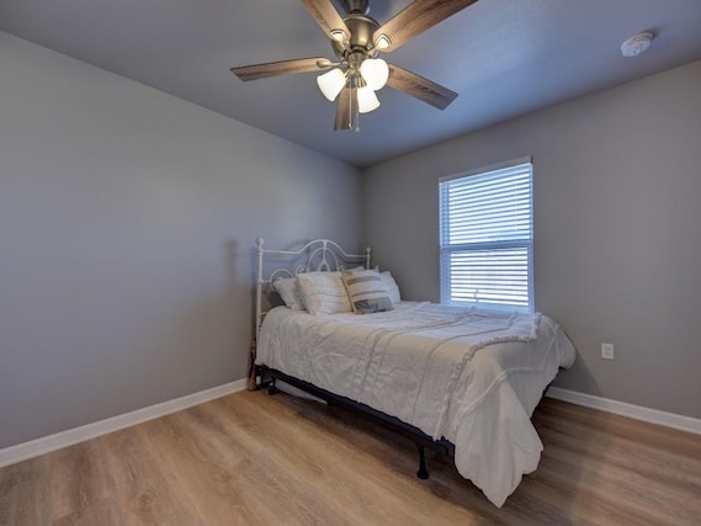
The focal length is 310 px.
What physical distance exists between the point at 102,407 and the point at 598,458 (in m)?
3.08

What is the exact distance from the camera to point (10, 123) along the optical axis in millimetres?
1727

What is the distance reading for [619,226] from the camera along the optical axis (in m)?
2.43

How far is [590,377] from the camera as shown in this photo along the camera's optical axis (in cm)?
253

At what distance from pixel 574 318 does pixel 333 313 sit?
6.44 ft

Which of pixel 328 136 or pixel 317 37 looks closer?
pixel 317 37

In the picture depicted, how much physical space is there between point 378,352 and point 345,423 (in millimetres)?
754

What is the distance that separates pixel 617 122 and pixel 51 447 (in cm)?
443

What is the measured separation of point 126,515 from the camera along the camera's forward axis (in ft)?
4.49

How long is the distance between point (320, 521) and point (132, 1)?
2.67m

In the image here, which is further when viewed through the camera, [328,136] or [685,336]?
[328,136]

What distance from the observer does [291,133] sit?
3086 mm

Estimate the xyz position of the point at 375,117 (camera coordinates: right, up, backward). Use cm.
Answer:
(21, 128, -277)

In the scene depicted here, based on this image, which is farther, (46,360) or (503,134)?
(503,134)

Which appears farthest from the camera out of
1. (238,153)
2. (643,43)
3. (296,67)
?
(238,153)

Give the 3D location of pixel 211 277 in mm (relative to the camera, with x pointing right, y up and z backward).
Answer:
(-1203, -128, -2631)

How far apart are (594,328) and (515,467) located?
175cm

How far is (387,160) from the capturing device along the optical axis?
153 inches

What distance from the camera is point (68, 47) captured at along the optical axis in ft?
6.07

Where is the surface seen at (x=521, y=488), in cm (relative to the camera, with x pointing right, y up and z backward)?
(85, -112, -159)

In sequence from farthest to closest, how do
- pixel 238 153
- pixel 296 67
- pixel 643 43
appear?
pixel 238 153, pixel 643 43, pixel 296 67

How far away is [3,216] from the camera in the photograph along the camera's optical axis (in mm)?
1700

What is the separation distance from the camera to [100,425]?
6.58ft
